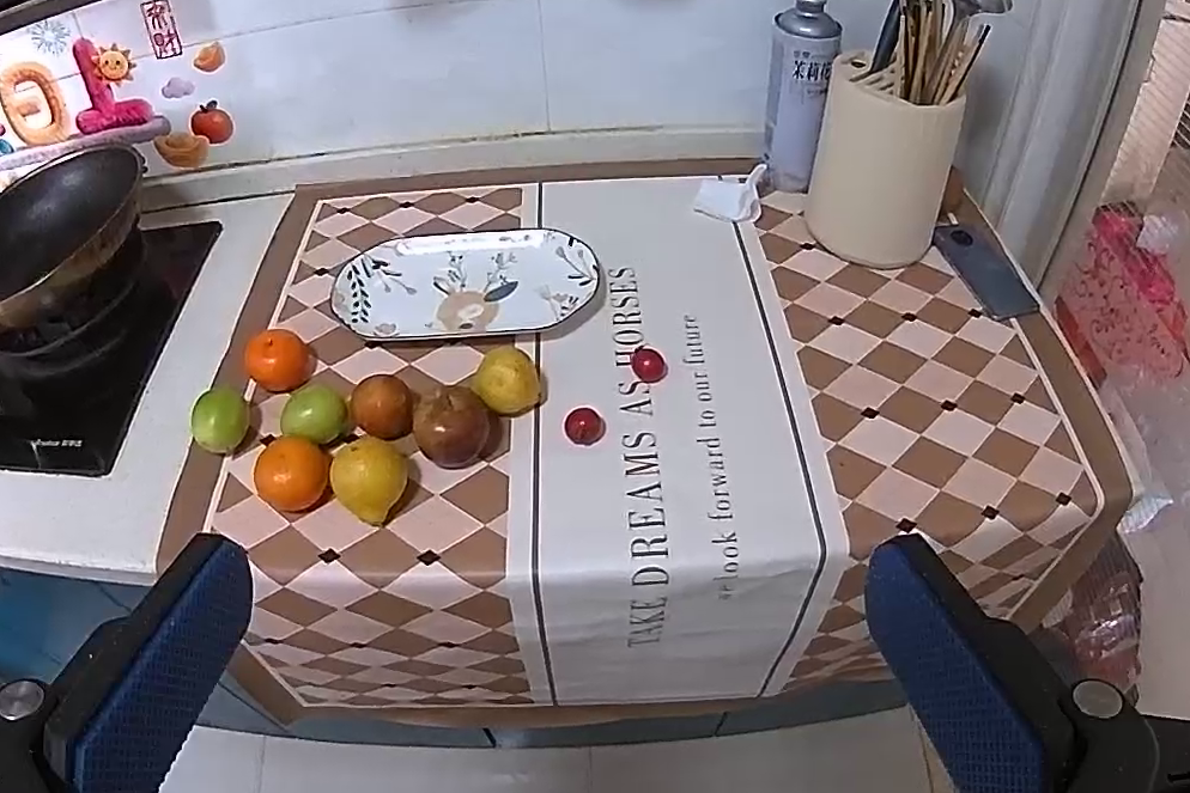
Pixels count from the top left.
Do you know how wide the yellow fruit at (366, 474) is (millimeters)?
Maybe 63 millimeters.
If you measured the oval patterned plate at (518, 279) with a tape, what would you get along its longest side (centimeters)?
Approximately 28.2 centimeters.
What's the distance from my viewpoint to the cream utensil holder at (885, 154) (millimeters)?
The camera is 676 millimeters from the cream utensil holder at (885, 154).
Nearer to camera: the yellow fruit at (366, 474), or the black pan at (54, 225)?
Pretty sure it's the yellow fruit.
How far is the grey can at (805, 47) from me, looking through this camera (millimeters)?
It's 745 millimeters away.
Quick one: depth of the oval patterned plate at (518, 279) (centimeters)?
Its depth is about 77.9 centimeters.
